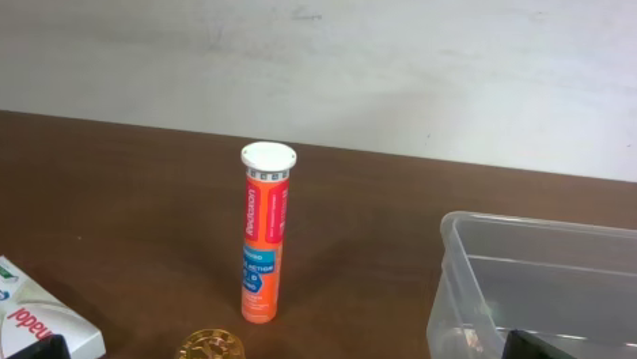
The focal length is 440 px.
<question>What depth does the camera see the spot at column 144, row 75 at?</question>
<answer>approximately 604 mm</answer>
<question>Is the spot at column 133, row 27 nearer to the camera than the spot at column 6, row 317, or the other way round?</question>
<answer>the spot at column 6, row 317</answer>
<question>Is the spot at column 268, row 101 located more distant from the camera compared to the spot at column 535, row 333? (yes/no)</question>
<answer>yes</answer>
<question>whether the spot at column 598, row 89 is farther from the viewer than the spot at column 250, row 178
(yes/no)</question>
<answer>yes</answer>
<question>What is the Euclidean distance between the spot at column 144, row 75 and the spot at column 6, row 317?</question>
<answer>approximately 413 mm</answer>
